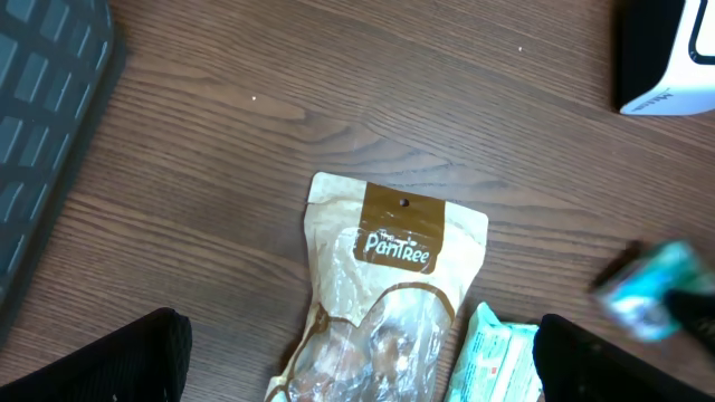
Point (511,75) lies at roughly 32.5 centimetres from the camera.
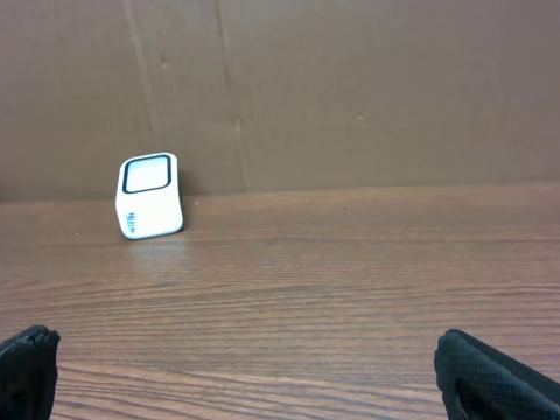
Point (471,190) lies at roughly 57.1 centimetres from the camera.
